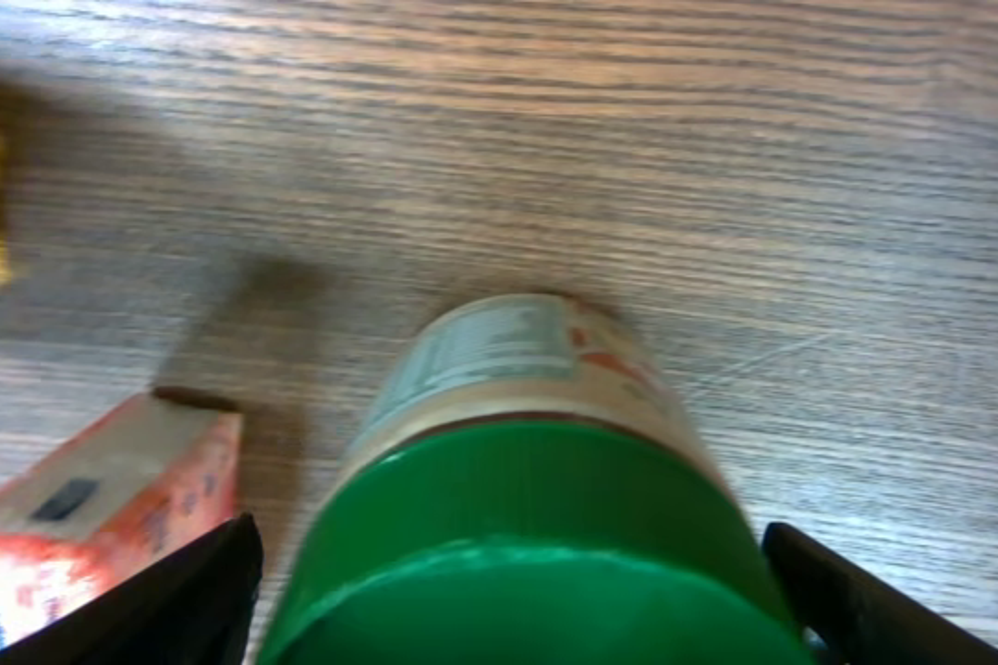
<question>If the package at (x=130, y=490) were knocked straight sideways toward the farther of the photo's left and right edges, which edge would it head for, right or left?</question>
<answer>right</answer>
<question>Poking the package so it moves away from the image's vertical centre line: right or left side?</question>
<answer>right</answer>
